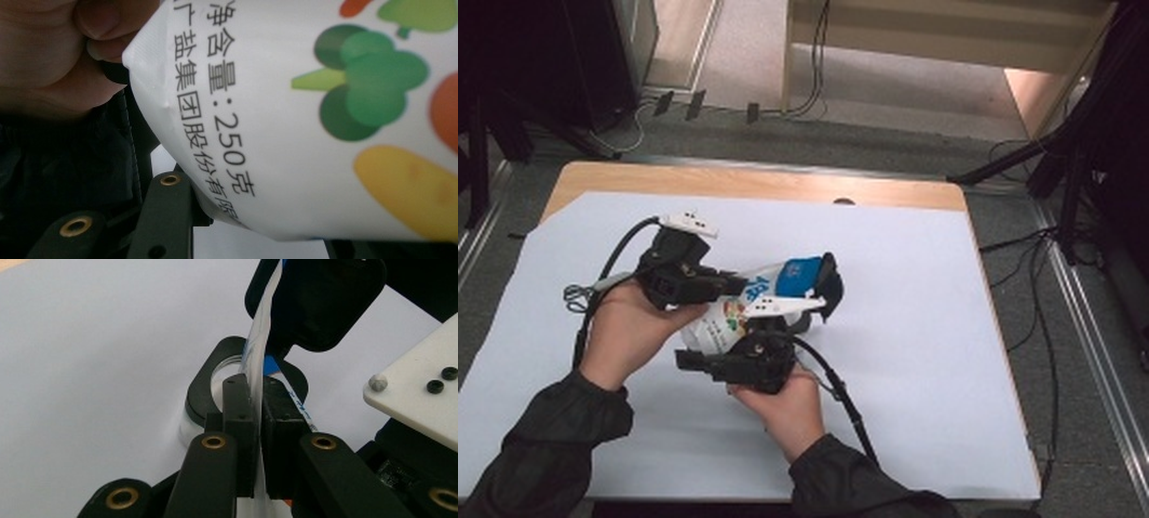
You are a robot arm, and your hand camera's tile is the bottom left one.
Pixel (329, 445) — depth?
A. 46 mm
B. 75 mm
B
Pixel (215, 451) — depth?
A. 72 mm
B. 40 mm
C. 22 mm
A
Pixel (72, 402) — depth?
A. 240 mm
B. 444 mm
A
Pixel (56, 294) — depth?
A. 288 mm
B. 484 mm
A
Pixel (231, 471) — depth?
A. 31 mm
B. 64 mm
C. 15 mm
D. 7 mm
B
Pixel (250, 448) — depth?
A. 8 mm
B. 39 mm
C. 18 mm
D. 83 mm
D
